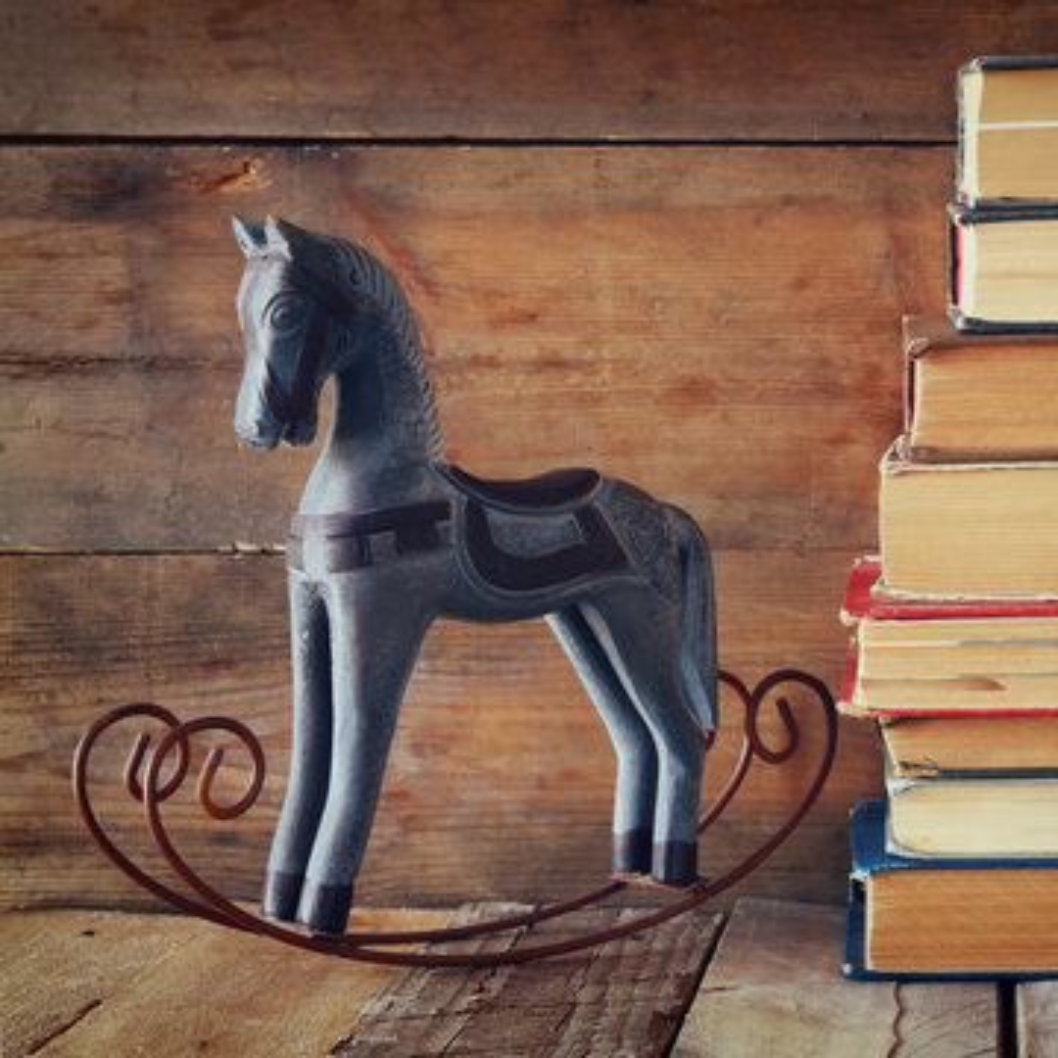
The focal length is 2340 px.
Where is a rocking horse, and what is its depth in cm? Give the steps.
Location: (454, 571)
Edge pixels: (236, 218), (653, 883)
Apparent size = sqrt((653 - 236)**2 + (883 - 218)**2) = 785 px
True size ~ 21.0 cm
Depth = focal length * true size / apparent size = 2340 * 21.0 / 785 = 62.6 cm
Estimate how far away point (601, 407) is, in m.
0.75
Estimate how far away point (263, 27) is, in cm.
73.8
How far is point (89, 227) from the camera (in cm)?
74.8
